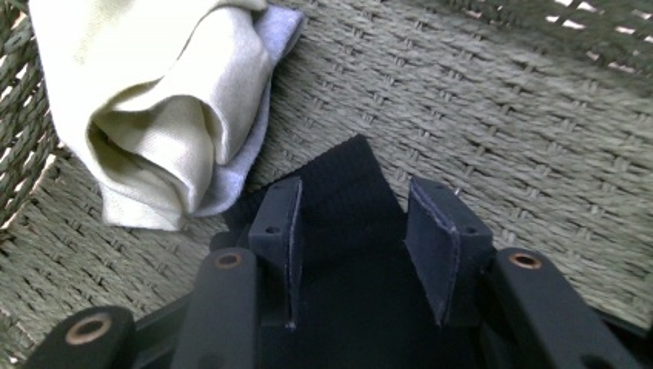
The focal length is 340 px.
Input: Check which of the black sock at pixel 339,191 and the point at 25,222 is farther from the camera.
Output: the point at 25,222
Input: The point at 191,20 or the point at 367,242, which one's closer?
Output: the point at 191,20
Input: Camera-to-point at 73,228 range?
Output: 173 millimetres
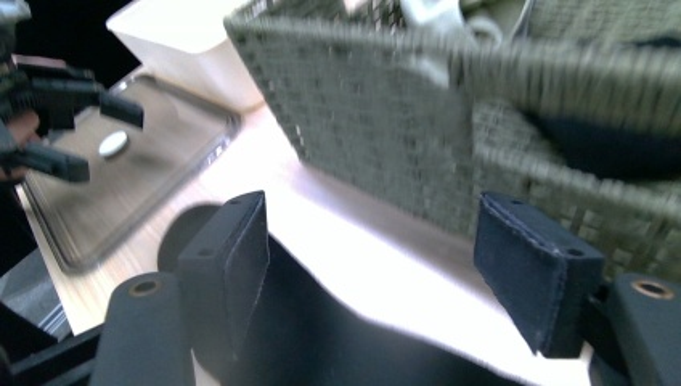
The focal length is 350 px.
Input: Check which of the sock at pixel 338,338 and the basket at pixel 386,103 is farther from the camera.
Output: the sock
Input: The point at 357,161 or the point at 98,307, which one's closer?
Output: the point at 357,161
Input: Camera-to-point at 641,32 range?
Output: 240 millimetres
